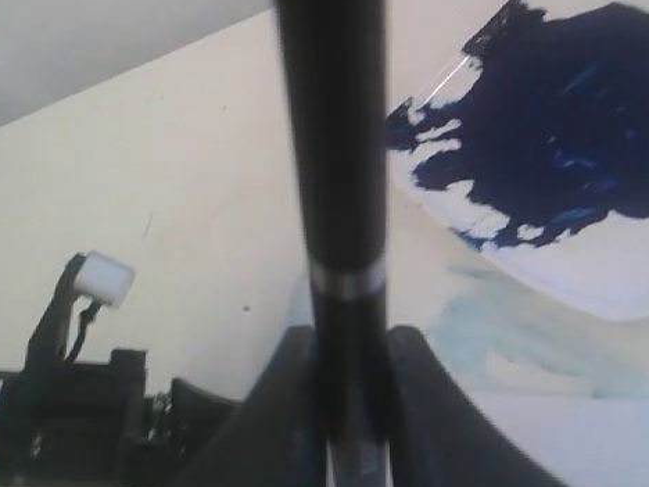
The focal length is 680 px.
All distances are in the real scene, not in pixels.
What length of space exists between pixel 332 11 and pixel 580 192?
1.111 ft

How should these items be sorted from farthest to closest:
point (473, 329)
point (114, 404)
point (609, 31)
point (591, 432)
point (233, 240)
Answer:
1. point (233, 240)
2. point (609, 31)
3. point (473, 329)
4. point (114, 404)
5. point (591, 432)

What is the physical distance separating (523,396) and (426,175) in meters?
0.15

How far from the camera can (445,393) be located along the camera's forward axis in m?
0.09

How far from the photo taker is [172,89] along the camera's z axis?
28.65 inches

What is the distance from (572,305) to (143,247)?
1.247 feet

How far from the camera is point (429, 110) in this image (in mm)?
461

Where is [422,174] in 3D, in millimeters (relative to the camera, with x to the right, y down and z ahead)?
(62, -44, 432)

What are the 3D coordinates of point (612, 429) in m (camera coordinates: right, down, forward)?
(0.125, 0.081, 0.303)

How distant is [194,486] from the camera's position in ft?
0.25

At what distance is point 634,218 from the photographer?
34.3 centimetres

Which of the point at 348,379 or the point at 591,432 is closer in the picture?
the point at 348,379

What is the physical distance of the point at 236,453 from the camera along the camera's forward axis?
8.2cm

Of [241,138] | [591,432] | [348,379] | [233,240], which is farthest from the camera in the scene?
[241,138]

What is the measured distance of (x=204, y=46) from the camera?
0.74 m

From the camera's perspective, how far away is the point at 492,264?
38.3cm

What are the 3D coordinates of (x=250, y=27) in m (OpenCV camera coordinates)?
(-0.078, -0.228, 0.708)

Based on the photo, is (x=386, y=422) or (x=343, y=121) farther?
(x=386, y=422)

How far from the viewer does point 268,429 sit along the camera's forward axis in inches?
3.43

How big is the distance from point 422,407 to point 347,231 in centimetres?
2.8

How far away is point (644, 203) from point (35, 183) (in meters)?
0.66

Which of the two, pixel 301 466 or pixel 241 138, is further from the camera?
pixel 241 138

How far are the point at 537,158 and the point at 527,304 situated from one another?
0.306ft
